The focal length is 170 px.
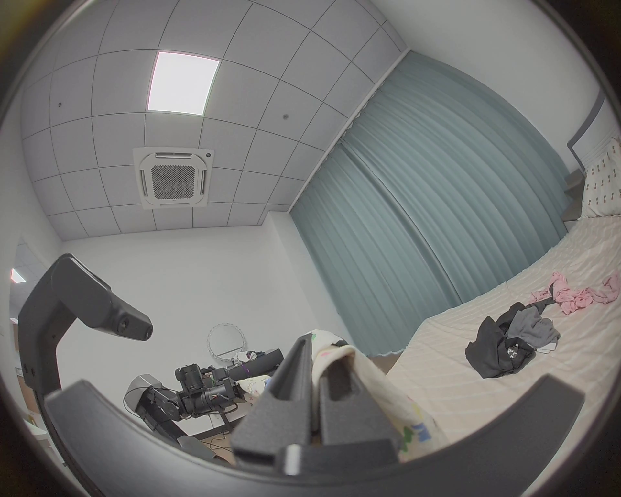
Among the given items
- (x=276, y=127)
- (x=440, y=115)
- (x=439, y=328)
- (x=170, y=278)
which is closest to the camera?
(x=439, y=328)

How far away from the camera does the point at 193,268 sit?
7.050ft

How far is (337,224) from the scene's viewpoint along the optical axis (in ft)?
7.854

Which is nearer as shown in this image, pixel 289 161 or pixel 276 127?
pixel 276 127

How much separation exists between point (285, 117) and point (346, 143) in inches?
36.58

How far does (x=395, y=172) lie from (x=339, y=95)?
1.175 meters

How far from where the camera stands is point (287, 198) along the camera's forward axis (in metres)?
2.949

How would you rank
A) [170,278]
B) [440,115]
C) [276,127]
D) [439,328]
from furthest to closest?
1. [170,278]
2. [276,127]
3. [440,115]
4. [439,328]

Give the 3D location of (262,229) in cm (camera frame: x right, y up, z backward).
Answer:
(-94.4, 38.1, -322.3)

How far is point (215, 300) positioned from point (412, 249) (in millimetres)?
2551

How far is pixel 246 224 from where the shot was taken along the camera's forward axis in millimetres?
3064

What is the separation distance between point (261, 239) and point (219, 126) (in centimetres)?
203.6

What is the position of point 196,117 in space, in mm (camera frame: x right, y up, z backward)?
(-1129, 1301, -1197)

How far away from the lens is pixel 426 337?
96.1 centimetres

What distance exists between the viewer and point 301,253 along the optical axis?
9.311 feet

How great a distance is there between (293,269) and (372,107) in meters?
2.552

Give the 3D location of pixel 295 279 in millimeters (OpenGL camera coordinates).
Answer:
(-223, -477, -2540)

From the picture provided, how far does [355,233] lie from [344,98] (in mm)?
1766

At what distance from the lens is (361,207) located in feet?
6.790

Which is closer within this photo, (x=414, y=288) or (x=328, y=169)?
(x=414, y=288)

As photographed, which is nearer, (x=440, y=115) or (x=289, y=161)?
(x=440, y=115)

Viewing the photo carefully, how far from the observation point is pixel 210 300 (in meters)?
2.049

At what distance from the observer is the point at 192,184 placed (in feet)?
5.890
